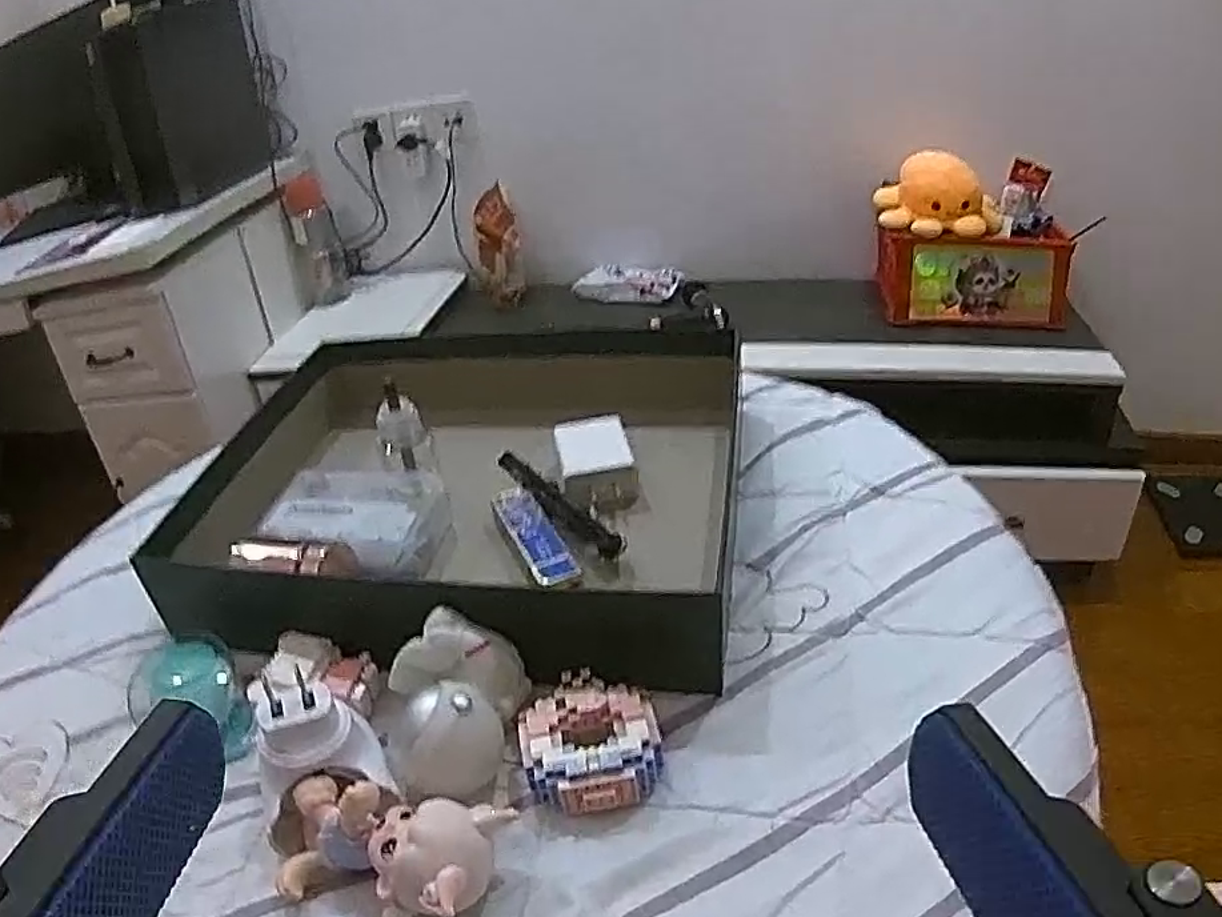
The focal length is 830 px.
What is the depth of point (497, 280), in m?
1.482
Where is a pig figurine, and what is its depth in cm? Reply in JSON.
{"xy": [431, 856], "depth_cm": 23.7}
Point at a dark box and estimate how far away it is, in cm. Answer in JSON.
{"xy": [645, 621], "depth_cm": 30.7}
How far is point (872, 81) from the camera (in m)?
1.250
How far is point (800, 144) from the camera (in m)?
1.344
